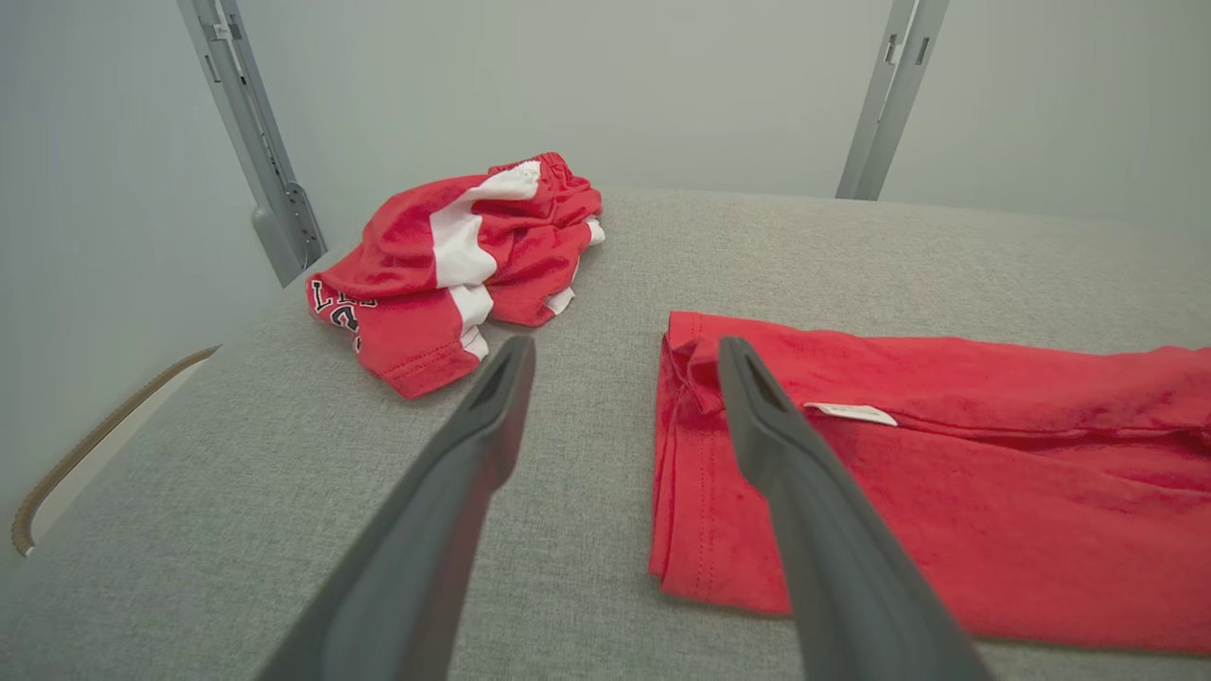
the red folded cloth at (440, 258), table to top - 60 mm
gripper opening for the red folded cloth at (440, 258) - 96 mm
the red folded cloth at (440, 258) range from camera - 257 mm
